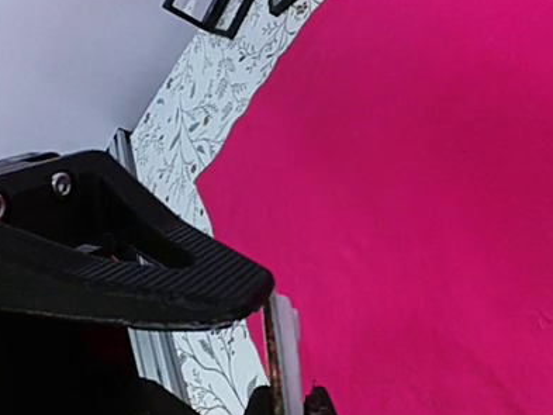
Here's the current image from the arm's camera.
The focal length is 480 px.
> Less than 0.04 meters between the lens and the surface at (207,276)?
no
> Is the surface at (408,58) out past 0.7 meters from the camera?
no
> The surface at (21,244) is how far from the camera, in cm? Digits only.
8.6
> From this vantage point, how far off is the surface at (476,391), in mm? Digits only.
227
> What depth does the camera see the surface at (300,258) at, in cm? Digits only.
35.5
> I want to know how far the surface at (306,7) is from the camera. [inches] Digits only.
17.4
